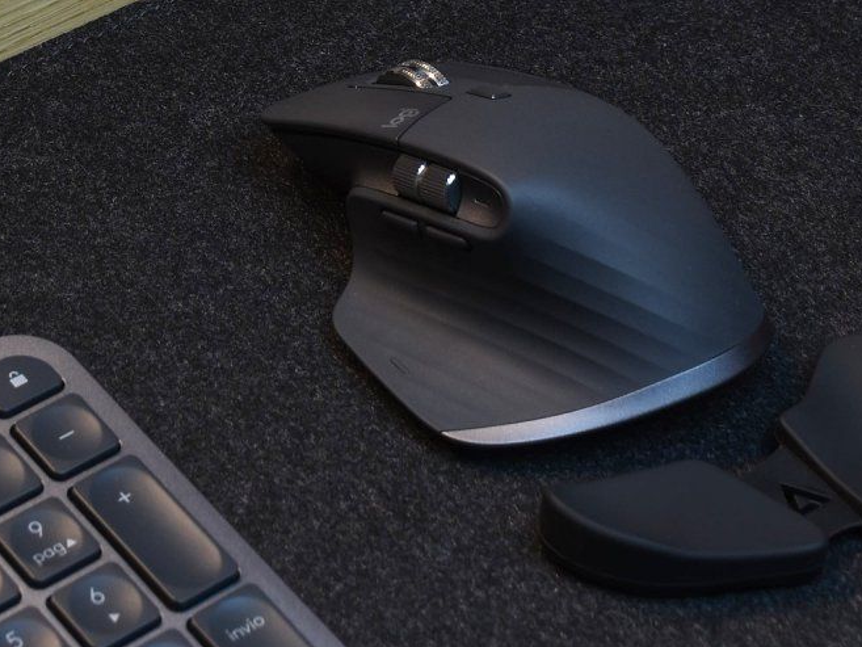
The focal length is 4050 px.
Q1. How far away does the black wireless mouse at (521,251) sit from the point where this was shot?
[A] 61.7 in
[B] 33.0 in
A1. [B] 33.0 in

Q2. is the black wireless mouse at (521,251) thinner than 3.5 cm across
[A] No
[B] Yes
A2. [A] No

